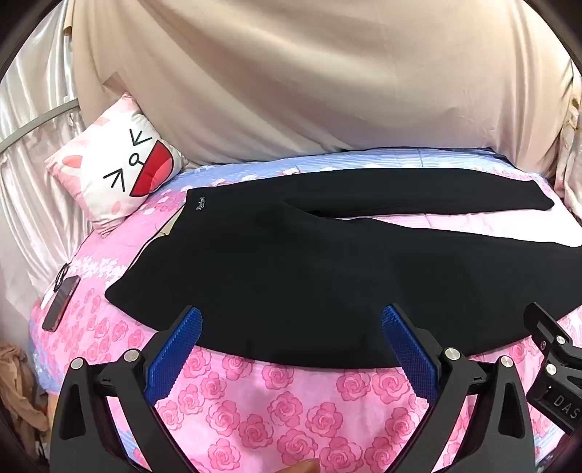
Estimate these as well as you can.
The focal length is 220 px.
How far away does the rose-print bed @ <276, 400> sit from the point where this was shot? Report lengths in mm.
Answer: 160 millimetres.
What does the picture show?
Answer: A pair of black pants is spread out on a bed with a pink rose-print cover, with a pillow and a phone off to the left and your black and blue grippers in the foreground.
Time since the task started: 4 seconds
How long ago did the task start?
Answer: 4 seconds ago
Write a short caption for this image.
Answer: Black pants laid out on a floral bed
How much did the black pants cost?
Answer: I can't tell their price from the photo.
